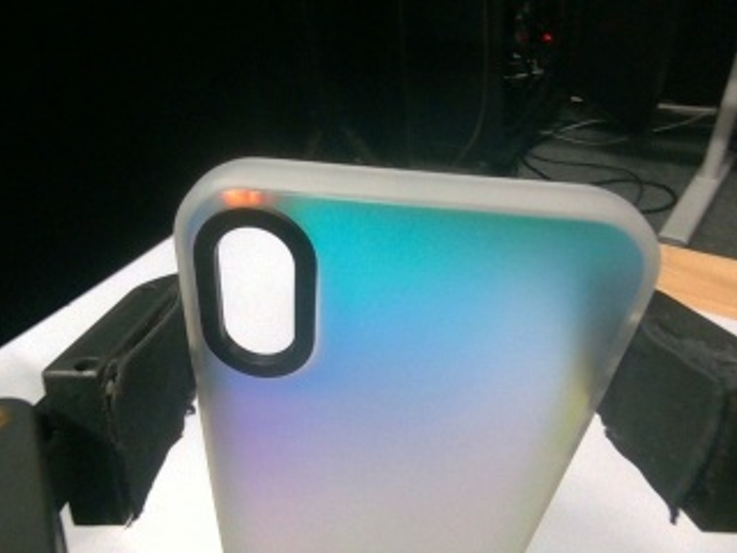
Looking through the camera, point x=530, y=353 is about 8.0 centimeters away.
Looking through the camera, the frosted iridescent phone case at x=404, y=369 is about 8.2 centimeters away.
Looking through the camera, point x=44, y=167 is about 90.1 centimeters away.
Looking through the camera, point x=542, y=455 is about 9.1 centimeters away.
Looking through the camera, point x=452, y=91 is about 147.6 centimeters away.
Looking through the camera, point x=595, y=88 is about 177.5 centimeters away.
